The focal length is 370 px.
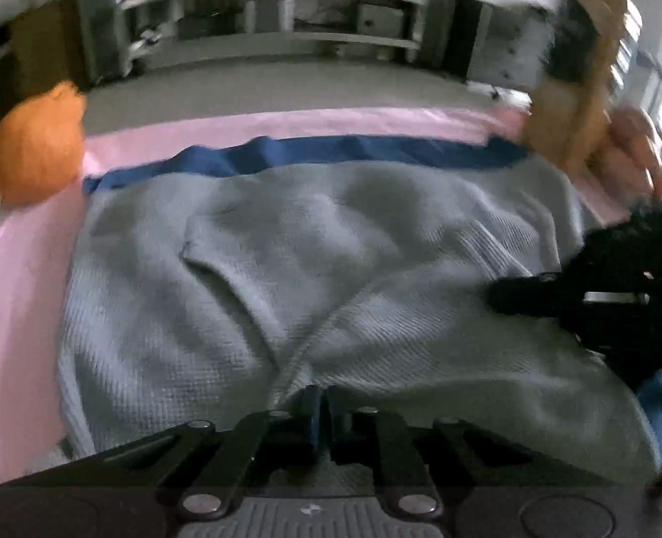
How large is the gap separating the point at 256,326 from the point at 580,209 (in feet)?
0.914

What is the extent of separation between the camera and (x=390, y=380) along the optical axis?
0.154 m

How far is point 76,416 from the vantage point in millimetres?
127

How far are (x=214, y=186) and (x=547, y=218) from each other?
249 millimetres

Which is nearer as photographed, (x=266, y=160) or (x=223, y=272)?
(x=223, y=272)

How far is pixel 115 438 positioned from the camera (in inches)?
5.03

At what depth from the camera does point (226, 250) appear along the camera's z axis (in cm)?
20.6

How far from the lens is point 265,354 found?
162 millimetres

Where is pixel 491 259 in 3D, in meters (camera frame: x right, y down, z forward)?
(0.095, -0.007, 0.204)

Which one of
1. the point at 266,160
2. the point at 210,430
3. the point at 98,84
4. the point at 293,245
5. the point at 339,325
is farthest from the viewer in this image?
the point at 98,84

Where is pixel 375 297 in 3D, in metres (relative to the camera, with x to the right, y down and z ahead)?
(0.022, 0.014, 0.182)

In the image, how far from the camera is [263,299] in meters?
0.184

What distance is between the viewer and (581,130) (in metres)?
0.288

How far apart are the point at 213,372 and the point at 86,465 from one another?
0.096 meters

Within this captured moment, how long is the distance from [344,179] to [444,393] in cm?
16.5

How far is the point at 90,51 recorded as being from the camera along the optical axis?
1.421 meters

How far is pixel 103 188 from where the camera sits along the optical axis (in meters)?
0.247

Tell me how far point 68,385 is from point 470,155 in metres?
0.358

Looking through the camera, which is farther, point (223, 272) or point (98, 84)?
point (98, 84)

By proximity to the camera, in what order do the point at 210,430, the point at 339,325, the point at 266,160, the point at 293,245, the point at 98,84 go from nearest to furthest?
the point at 210,430
the point at 339,325
the point at 293,245
the point at 266,160
the point at 98,84

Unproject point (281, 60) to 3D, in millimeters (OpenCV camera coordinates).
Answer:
(-265, -1194, 1838)

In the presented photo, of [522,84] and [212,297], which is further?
[522,84]

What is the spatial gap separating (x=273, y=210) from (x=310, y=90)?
1489 mm
